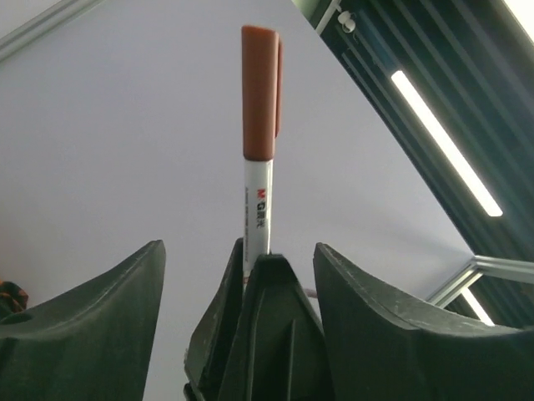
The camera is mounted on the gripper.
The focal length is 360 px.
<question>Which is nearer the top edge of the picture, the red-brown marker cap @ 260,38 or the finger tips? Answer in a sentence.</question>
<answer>The red-brown marker cap @ 260,38 is closer to the top edge than the finger tips.</answer>
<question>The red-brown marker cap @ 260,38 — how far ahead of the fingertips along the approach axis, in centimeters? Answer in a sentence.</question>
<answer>The forward offset of the red-brown marker cap @ 260,38 from the gripper's fingertips along the gripper's axis is 2.5 cm.</answer>
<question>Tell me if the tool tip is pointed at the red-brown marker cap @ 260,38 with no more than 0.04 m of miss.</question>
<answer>no</answer>
